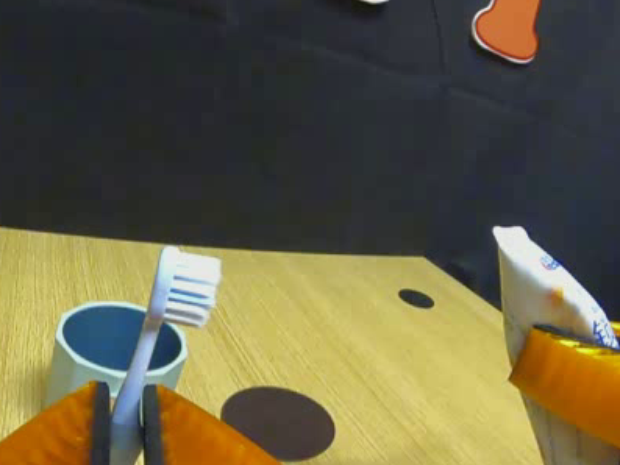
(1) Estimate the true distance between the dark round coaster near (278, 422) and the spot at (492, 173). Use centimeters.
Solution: 66.3 centimeters.
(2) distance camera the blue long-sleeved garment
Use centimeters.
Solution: No blue long-sleeved garment visible.
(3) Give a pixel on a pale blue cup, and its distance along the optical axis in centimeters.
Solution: (103, 353), 31.6 centimeters
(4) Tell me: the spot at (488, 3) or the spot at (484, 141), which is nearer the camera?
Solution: The spot at (488, 3).
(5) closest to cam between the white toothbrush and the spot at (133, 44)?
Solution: The white toothbrush.
